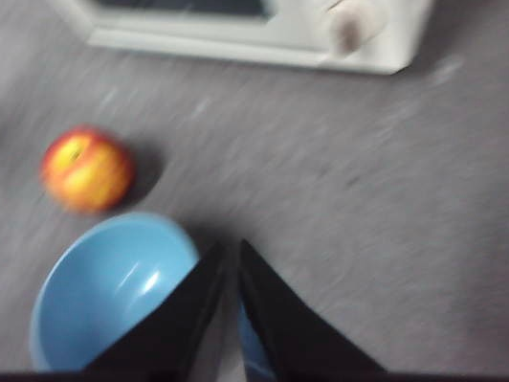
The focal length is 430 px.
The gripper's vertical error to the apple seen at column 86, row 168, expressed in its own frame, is 2.6 in down.
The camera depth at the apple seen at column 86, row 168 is 13.7 in.
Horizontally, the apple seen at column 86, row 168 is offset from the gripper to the left.
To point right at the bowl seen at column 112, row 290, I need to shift 3.5 in left and 5.7 in down.
